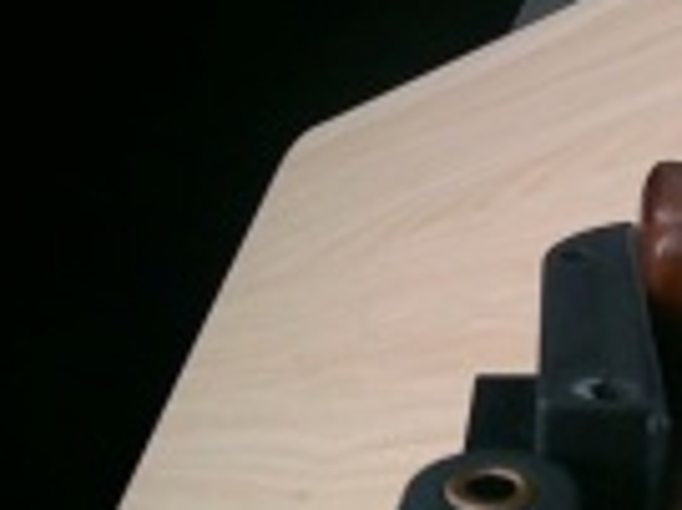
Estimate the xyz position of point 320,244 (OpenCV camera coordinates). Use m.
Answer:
(-0.010, -0.006, 0.643)

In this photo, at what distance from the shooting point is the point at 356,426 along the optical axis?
0.499 metres

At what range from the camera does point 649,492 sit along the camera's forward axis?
0.073m

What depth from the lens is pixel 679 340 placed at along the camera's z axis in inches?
3.64

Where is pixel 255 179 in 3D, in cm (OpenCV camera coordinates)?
(-10.1, -9.5, 140.8)

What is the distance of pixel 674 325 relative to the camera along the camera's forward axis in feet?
0.304

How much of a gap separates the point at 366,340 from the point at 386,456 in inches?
3.20

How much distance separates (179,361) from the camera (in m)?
1.350

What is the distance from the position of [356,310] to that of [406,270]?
0.040 m

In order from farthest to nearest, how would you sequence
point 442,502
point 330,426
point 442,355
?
point 330,426 > point 442,355 > point 442,502

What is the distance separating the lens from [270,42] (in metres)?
1.425

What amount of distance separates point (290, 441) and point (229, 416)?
86 mm

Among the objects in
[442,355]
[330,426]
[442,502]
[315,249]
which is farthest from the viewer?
[315,249]

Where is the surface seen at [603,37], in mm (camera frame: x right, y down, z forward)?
(119, -100, 489)

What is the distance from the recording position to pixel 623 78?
0.456 meters

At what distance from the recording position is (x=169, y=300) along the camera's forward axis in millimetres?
1341

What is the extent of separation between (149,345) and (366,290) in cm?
80.4

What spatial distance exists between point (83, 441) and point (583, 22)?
91.7cm

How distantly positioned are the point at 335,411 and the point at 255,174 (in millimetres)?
908

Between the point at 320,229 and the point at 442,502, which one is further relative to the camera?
the point at 320,229

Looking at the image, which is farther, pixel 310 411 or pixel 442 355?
pixel 310 411

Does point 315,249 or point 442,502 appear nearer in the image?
point 442,502

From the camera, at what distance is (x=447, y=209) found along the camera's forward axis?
20.89 inches
